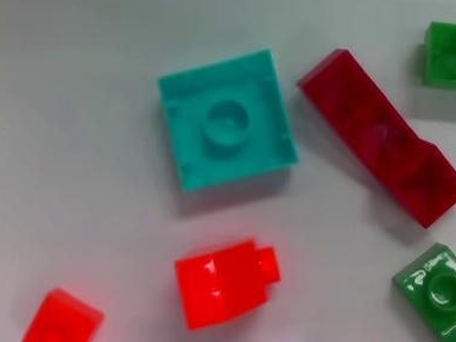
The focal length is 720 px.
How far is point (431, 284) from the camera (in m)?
0.181
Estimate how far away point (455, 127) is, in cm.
19.5
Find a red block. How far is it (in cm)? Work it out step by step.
Position in the image: (403, 162)
Edge pixels: (317, 66), (448, 208)
Size in pixels = sqrt((448 - 317)^2 + (208 - 66)^2) = 193 px
Actual size: about 4.9 cm
Depth = focal length * actual size / size in pixels = 720 * 4.9 / 193 = 18.3 cm
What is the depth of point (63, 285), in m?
0.198
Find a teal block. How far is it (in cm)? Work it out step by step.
Position in the image: (223, 108)
Edge pixels: (172, 135), (284, 106)
Size in pixels = sqrt((284 - 172)^2 + (135 - 106)^2) = 116 px
Actual size: about 3.1 cm
Depth = focal length * actual size / size in pixels = 720 * 3.1 / 116 = 19.2 cm
